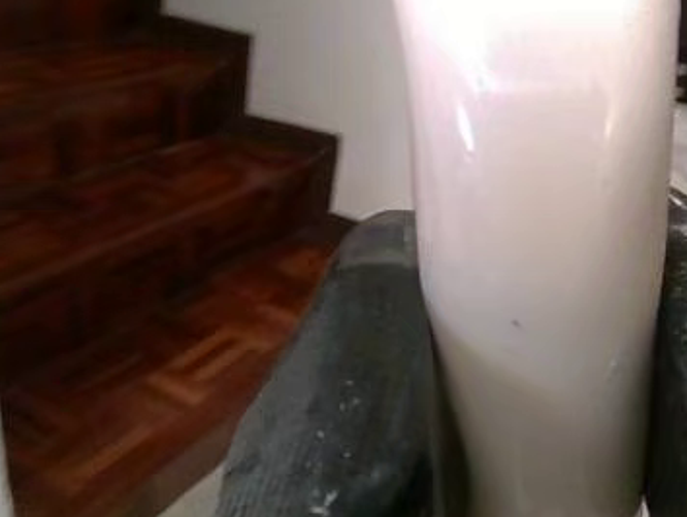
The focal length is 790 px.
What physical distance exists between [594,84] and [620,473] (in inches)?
1.29

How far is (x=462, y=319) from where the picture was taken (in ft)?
0.21

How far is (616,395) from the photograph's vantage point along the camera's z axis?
0.205 ft

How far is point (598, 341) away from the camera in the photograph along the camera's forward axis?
6.0 centimetres

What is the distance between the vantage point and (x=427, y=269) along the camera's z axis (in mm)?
66

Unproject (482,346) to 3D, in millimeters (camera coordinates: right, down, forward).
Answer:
(11, 7, 63)

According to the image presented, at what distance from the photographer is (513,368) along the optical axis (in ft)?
0.20

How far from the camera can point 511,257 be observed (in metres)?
0.06

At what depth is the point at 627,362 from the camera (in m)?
0.06

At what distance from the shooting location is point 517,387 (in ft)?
0.21

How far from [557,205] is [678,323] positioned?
0.046 ft

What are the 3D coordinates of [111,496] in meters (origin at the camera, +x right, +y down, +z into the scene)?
(-0.257, 0.266, 0.919)

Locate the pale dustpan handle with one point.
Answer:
(519,26)
